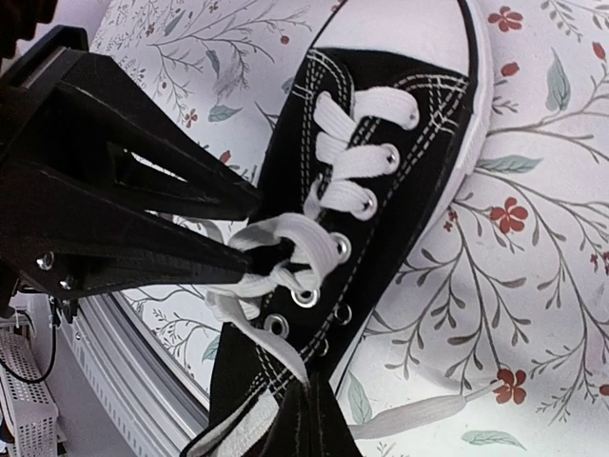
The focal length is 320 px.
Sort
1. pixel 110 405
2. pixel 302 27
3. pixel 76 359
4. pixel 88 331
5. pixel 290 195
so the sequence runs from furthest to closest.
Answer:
pixel 76 359
pixel 88 331
pixel 110 405
pixel 302 27
pixel 290 195

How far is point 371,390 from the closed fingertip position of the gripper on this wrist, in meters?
0.06

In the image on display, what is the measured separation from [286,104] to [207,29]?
5.92 inches

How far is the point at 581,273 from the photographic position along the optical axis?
0.320 feet

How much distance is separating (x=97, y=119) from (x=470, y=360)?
16.7cm

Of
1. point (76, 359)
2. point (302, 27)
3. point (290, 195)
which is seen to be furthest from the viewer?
point (76, 359)

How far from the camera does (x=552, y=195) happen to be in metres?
0.11

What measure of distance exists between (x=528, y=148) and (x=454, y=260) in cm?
5.8

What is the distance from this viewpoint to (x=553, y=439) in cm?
9.4

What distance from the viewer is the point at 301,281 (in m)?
0.10

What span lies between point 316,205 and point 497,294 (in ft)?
0.28

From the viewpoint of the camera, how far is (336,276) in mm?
100

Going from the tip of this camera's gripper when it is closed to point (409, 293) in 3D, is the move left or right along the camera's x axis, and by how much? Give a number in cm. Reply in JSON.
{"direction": "right", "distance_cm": 4.4}

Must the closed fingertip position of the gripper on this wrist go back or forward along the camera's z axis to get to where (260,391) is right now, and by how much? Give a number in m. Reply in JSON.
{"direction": "forward", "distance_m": 0.036}

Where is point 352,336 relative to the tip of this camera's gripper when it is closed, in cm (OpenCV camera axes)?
(1.7, -1.0, 2.7)

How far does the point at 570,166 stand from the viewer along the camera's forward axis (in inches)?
3.99

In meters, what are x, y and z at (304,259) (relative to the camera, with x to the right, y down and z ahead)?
(0.000, 0.010, 0.099)

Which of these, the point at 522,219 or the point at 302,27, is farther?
the point at 302,27

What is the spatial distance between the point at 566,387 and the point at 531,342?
0.096ft

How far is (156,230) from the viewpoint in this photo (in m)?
0.08

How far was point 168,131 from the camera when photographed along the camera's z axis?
9.0 cm

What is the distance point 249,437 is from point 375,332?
0.07m

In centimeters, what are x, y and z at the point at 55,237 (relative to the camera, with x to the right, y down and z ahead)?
(-6.1, 0.3, 6.3)

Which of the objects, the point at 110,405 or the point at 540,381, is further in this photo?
the point at 110,405

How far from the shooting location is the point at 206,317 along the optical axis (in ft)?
0.66

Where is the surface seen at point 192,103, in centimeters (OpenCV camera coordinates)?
(-8.5, -9.3, 22.2)

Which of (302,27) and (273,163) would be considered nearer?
(273,163)
